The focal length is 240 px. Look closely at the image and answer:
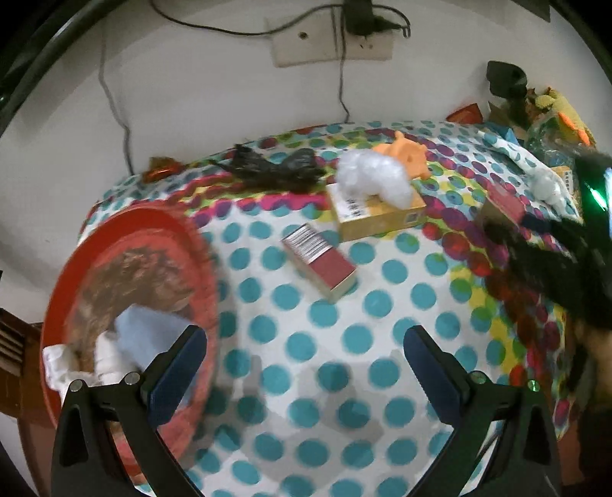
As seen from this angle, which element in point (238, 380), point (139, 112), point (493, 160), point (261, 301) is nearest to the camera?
point (238, 380)

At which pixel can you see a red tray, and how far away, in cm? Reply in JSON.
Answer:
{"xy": [126, 290], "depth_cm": 22.1}

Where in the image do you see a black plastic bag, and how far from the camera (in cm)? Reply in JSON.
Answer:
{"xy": [274, 170], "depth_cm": 24.0}

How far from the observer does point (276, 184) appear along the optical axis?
255mm

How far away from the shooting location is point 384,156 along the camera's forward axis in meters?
0.172

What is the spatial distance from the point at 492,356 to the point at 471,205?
0.171 meters

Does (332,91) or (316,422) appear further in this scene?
(332,91)

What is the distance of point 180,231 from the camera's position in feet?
0.756

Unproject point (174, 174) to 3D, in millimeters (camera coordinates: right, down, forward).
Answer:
(-214, -141, 326)

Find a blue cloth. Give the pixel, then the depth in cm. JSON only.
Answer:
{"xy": [147, 332], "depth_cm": 15.0}

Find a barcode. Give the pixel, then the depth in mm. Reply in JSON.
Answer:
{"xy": [308, 243], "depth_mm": 187}

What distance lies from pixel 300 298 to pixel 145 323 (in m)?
0.133

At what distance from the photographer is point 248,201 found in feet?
0.862

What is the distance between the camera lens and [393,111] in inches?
12.45

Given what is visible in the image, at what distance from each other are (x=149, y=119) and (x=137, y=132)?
0.103 ft

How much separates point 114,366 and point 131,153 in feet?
1.112

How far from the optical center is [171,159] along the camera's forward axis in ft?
1.069

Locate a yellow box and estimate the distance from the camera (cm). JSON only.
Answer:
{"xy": [376, 215], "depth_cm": 19.3}

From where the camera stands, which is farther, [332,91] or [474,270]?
[332,91]

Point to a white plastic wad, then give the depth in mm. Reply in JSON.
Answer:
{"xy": [372, 177], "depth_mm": 170}

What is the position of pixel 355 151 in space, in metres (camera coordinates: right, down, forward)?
(0.044, -0.093, 0.184)

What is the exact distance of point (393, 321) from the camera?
0.569ft

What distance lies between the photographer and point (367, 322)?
17.6 centimetres
